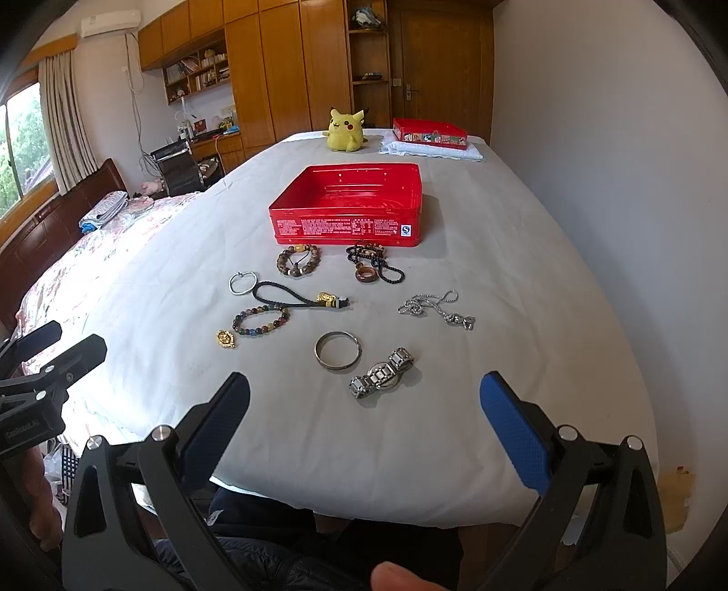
d(the point at column 382, row 71, the point at column 436, row 376) (m) = 2.599
the point at column 303, row 192 camera distance (m) = 0.552
the point at column 393, row 165 depth (from camera) (m) = 0.553
spatial distance the point at column 303, row 75 to the point at column 337, row 152 (m) = 1.644
the point at column 267, row 378 distance from viewpoint (m) = 0.273
sensor-to-point at column 303, row 75 distance (m) = 1.736
camera depth of the point at column 382, row 71 (m) = 1.840
the point at column 436, row 376 depth (m) = 0.268
